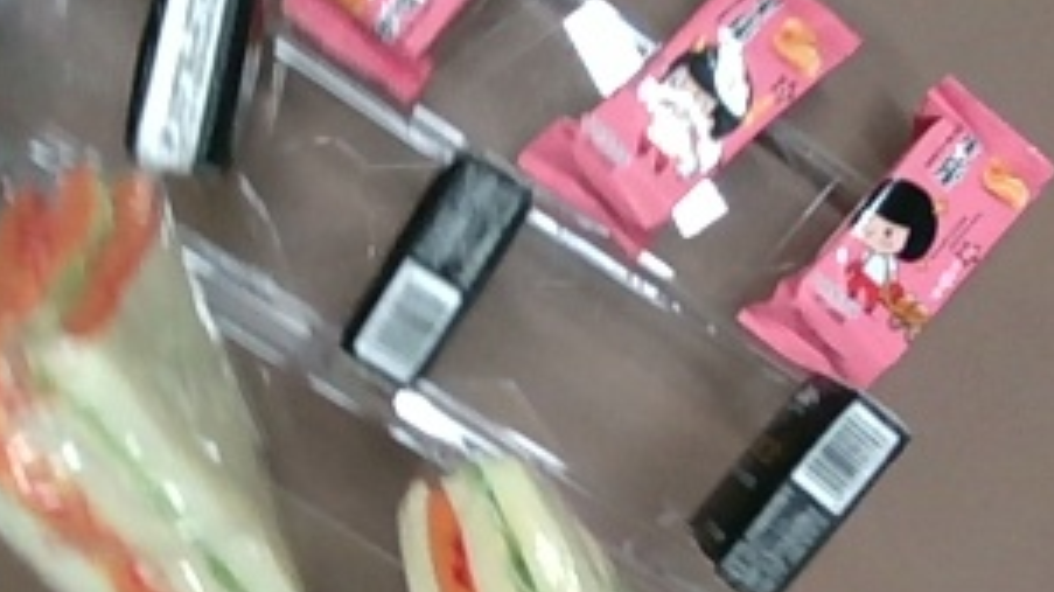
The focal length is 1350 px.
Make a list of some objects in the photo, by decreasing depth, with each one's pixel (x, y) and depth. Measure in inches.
- pink candy packet: [919, 236], 19.7 in
- small black box: [446, 253], 15.9 in

